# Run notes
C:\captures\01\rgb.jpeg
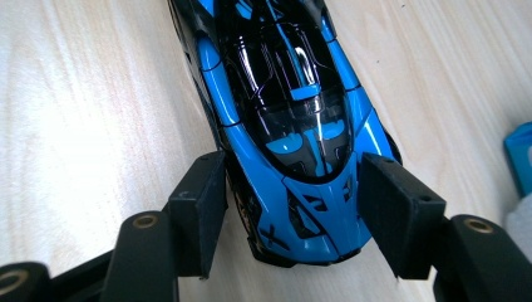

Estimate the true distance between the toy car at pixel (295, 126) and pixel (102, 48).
9.5 centimeters
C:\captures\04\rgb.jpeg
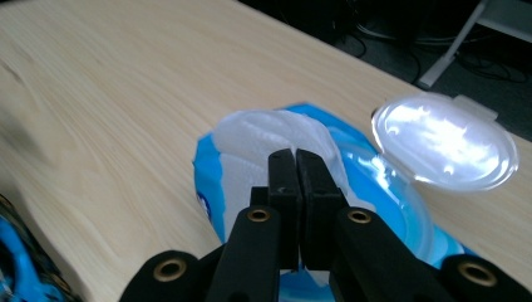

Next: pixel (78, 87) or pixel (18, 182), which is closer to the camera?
pixel (18, 182)
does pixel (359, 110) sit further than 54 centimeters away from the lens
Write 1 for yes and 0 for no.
0
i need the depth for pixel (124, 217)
22.0 centimeters
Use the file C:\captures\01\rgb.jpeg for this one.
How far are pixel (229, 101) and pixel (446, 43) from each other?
17.4 centimeters
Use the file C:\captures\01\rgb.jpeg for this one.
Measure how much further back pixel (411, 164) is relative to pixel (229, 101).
5.8 centimeters
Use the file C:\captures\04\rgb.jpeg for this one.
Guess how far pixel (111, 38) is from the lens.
38.3 centimeters
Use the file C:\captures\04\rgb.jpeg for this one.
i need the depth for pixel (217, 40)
39.7 centimeters
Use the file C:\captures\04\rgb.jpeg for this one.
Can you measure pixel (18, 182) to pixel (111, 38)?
23.8 centimeters
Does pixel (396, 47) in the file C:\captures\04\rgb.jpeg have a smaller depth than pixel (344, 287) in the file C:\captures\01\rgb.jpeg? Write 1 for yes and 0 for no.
0
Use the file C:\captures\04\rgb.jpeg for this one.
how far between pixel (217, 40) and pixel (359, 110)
22.6 centimeters
